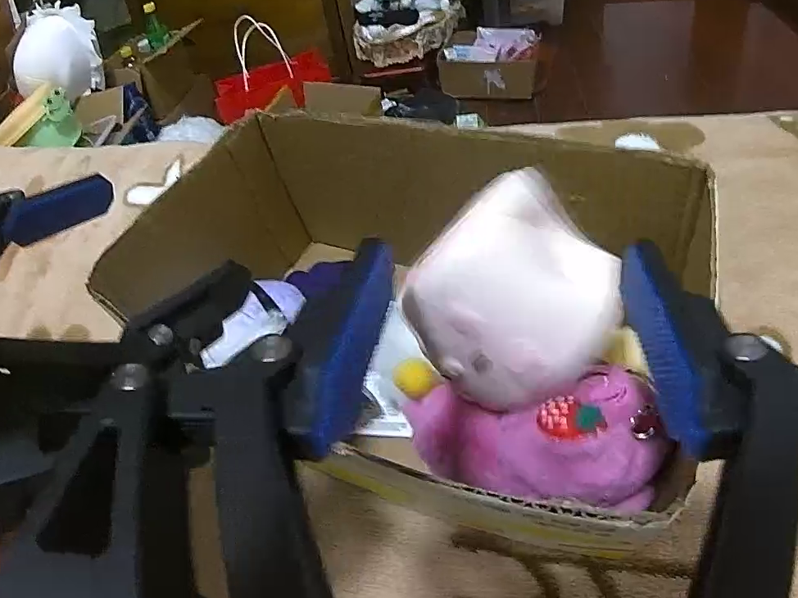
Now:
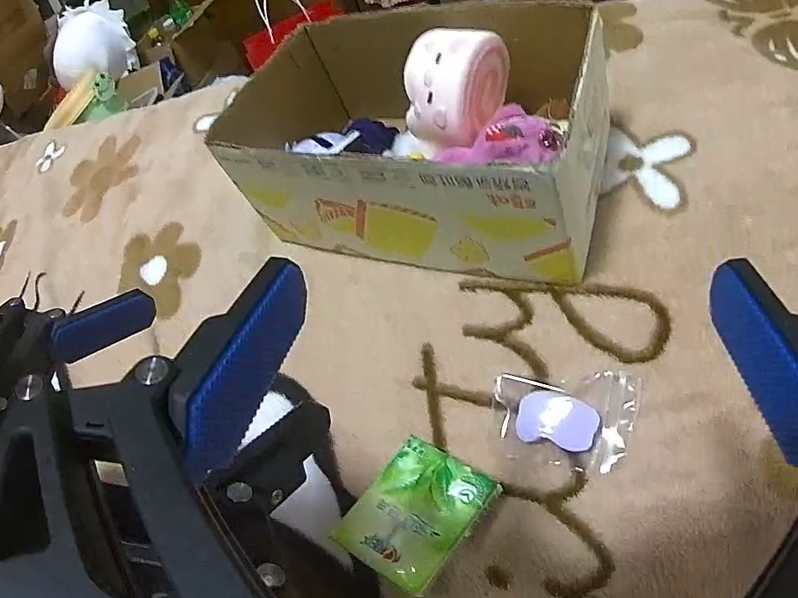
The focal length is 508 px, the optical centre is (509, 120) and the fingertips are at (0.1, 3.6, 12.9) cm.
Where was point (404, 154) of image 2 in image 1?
[393, 369]
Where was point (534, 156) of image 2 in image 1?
[621, 455]
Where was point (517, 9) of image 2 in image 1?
[583, 153]
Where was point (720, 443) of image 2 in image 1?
out of view
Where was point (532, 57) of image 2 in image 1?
[599, 223]
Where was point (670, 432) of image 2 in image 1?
out of view
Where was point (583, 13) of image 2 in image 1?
[690, 176]
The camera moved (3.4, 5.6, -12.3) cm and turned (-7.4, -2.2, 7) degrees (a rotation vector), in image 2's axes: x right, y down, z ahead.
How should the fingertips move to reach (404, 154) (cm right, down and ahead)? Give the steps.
Same point in image 1: (393, 369)
Lens distortion: too large to triangulate
Depth by eye ≈ 33.6 cm
Right of the camera = (x - centre x) × depth / focal length = (404 - 509) × 33.6 / 508 = -6.9 cm
Down from the camera = (y - centre y) × depth / focal length = (154 - 120) × 33.6 / 508 = 2.2 cm
From the fingertips = (right, down, depth) - fingertips = (-6.9, 2.2, 33.6) - (0.1, 3.6, 12.9) = (-7.0, -1.4, 20.7) cm
Between the fingers? no
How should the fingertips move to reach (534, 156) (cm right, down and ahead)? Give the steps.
Same point in image 1: (621, 455)
Lens distortion: too large to triangulate
Depth by eye ≈ 25.4 cm
Right of the camera = (x - centre x) × depth / focal length = (534 - 509) × 25.4 / 508 = 1.2 cm
Down from the camera = (y - centre y) × depth / focal length = (156 - 120) × 25.4 / 508 = 1.8 cm
From the fingertips = (right, down, depth) - fingertips = (1.2, 1.8, 25.4) - (0.1, 3.6, 12.9) = (1.1, -1.8, 12.5) cm
Between the fingers? no
